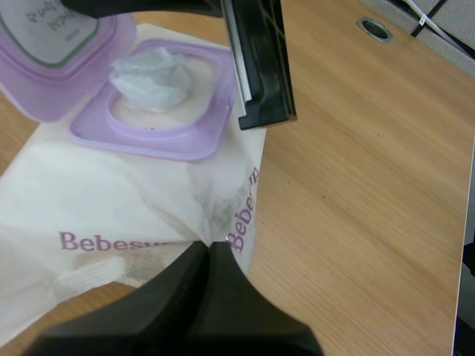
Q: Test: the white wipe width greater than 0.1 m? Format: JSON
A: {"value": false}
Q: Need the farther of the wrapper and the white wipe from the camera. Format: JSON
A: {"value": "white wipe"}
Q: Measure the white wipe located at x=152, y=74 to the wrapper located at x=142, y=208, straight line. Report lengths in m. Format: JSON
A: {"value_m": 0.073}
